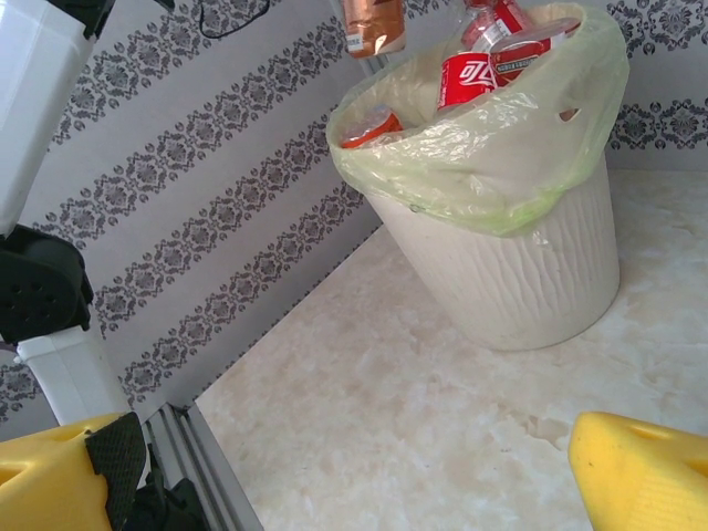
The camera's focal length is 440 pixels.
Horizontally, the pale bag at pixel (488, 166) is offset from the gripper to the right.
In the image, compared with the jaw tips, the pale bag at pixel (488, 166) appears higher.
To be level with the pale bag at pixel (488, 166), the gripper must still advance 0.26m.
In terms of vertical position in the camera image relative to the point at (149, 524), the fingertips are further up.
